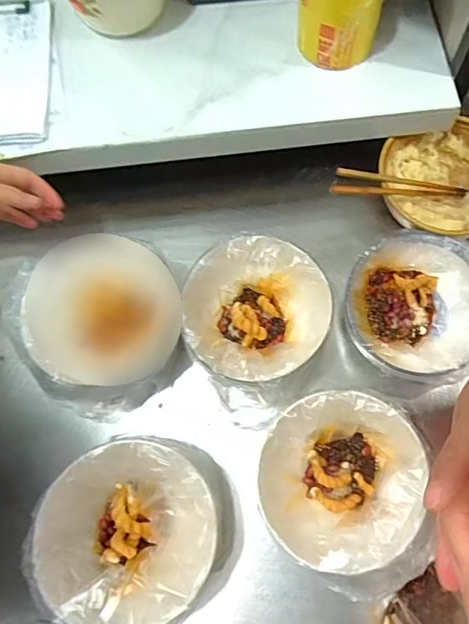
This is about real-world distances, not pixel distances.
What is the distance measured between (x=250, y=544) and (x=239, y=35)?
63.6cm

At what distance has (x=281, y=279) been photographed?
0.57 meters

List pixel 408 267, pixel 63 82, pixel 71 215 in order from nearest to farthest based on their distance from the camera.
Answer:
pixel 408 267, pixel 63 82, pixel 71 215

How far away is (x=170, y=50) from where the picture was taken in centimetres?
63.4

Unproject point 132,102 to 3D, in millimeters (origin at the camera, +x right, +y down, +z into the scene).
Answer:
(-126, -267, 627)

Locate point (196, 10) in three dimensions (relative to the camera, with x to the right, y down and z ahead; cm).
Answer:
(-4.7, -40.5, 65.4)

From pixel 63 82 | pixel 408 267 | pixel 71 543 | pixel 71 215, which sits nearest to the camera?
pixel 71 543

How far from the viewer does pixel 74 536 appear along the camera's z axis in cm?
49.9

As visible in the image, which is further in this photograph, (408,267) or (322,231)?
(322,231)

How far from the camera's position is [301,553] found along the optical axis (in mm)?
495

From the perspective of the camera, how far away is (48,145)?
1.951ft

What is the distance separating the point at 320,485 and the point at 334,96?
472mm

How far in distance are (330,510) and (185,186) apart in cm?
48.9

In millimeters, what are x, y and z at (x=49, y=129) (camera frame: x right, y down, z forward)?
(-221, -222, 611)

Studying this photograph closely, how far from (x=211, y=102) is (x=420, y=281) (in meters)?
0.34

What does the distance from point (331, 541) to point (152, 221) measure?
51.8 centimetres

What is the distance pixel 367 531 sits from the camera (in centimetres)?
44.4

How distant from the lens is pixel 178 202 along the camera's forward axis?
732 millimetres

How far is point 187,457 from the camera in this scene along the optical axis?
49.3 cm

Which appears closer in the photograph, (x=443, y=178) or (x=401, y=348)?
(x=401, y=348)

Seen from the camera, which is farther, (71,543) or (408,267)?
(408,267)

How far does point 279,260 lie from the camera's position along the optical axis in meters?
0.57

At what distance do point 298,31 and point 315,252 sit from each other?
0.954 ft
